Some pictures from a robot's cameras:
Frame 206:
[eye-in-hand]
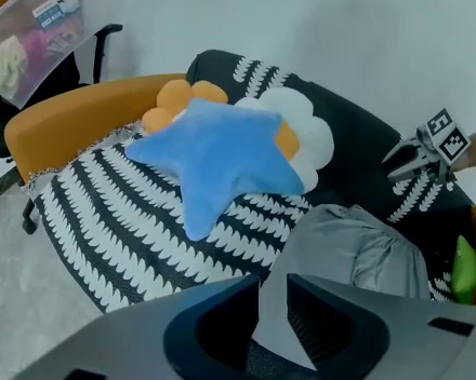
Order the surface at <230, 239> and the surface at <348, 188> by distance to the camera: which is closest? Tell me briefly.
Should be the surface at <230, 239>.

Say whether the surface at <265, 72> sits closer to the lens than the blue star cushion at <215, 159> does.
no

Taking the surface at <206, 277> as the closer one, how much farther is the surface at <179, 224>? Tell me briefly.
By about 5.5 cm.

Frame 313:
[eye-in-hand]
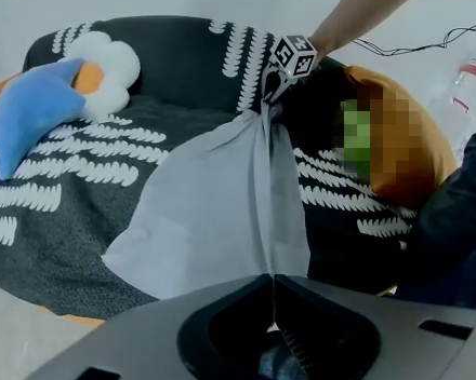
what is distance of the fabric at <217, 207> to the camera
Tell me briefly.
The camera is 23.1 cm from the fabric at <217, 207>.

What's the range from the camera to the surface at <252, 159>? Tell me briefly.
Its depth is about 29.9 cm.

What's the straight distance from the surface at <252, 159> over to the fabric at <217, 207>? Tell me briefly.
That's roughly 12.0 cm.

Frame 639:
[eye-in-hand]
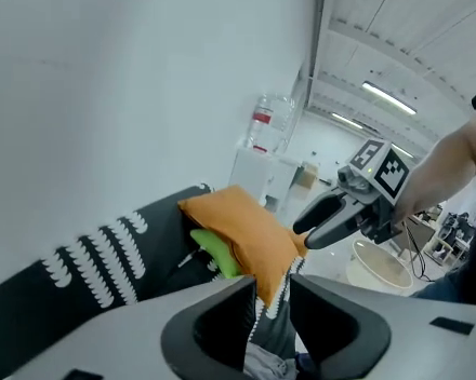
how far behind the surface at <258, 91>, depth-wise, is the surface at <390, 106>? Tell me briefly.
Roughly 146.8 cm farther from the camera.

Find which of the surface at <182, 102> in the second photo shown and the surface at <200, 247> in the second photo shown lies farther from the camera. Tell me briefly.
Probably the surface at <182, 102> in the second photo shown.

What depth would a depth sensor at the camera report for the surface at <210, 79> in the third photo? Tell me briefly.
The surface at <210, 79> in the third photo sits about 59.9 cm away.

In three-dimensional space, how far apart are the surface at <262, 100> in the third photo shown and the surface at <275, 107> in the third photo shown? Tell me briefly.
Around 12.2 cm, point to point.

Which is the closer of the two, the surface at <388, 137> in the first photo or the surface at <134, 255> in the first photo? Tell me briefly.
The surface at <134, 255> in the first photo, I think.

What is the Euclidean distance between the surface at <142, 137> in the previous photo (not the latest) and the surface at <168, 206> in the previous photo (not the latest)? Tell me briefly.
My estimate is 21.4 cm.

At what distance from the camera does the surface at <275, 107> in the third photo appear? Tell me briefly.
It's roughly 118.0 cm from the lens.

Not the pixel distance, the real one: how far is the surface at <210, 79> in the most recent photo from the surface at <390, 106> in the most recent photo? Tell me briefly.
Roughly 438.8 cm in a straight line.

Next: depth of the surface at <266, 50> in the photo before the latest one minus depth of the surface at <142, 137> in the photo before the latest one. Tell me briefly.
Around 8.1 cm deeper.

